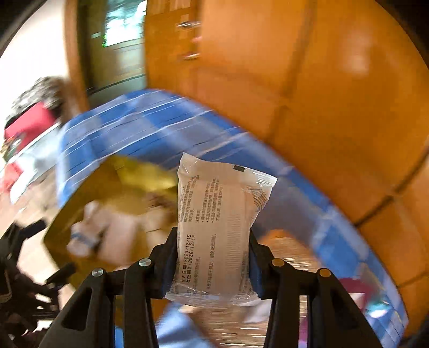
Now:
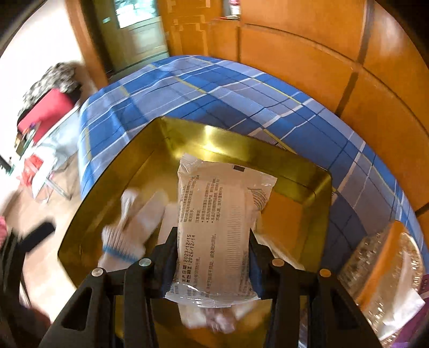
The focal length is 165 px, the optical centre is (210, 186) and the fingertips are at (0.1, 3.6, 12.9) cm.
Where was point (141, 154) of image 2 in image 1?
[105, 178]
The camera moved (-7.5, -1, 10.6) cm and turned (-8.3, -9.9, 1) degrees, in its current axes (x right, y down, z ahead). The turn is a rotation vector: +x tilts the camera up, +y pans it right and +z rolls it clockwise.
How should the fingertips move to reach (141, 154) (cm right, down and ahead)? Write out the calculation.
In image 1: (105, 178)
Lens distortion: too large to triangulate
Depth ≈ 24.5 cm
Right of the camera ≈ -11.2 cm
Down from the camera ≈ -5.3 cm
Offset = (right, down, depth) − fingertips = (-11.2, -5.3, 24.5) − (0.1, 3.6, 12.9) = (-11.3, -8.9, 11.6) cm
Between the fingers? no
